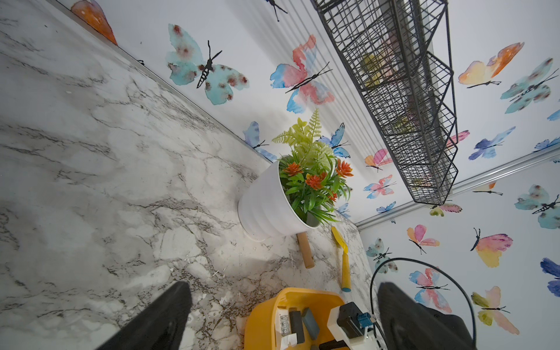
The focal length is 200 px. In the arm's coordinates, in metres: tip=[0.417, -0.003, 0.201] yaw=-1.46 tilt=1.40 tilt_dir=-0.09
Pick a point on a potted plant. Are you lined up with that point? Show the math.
Potted plant: at (286, 203)
Where the gripper would land if lowered vertically: (122, 345)
Gap right in the picture ≈ 0.091 m
Gap up in the picture ≈ 0.152 m
Picture right, in the arm's axes = (cos(yaw), sin(yaw)) = (cos(-1.46), sin(-1.46)) = (0.111, -0.994)
Picture up, in the arm's axes = (-sin(yaw), cos(yaw)) = (0.994, 0.111)
Move = gap right · picture right + gap up · picture up = 0.091 · (0.111, -0.994) + 0.152 · (0.994, 0.111) = (0.161, -0.074) m
Goal = tip + move = (0.417, -0.003) + (0.161, -0.074) = (0.578, -0.077) m
Length of the move = √(0.161² + (-0.074)²) = 0.177 m
Lined up (within 0.02 m)? 0.177 ≥ 0.02, so no
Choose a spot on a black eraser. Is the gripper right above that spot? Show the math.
Black eraser: at (296, 325)
Where the gripper would land if lowered vertically: (122, 345)
Gap right in the picture ≈ 0.244 m
Gap up in the picture ≈ 0.055 m
Picture right, in the arm's axes = (cos(yaw), sin(yaw)) = (cos(-1.46), sin(-1.46)) = (0.111, -0.994)
Picture up, in the arm's axes = (-sin(yaw), cos(yaw)) = (0.994, 0.111)
Move = gap right · picture right + gap up · picture up = 0.244 · (0.111, -0.994) + 0.055 · (0.994, 0.111) = (0.082, -0.236) m
Goal = tip + move = (0.417, -0.003) + (0.082, -0.236) = (0.499, -0.239) m
Length of the move = √(0.082² + (-0.236)²) = 0.250 m
Lined up (within 0.02 m)? 0.250 ≥ 0.02, so no
